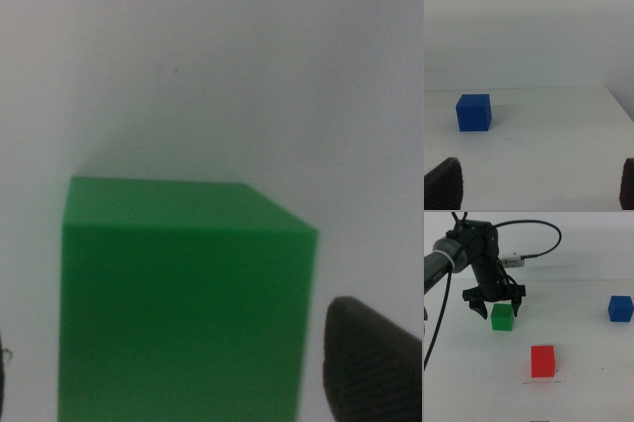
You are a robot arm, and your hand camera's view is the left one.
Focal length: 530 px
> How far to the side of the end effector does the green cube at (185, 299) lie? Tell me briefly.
Estimate: 0.2 centimeters right.
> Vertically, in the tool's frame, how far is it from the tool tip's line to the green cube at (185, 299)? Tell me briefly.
Estimate: 1.7 centimeters up.
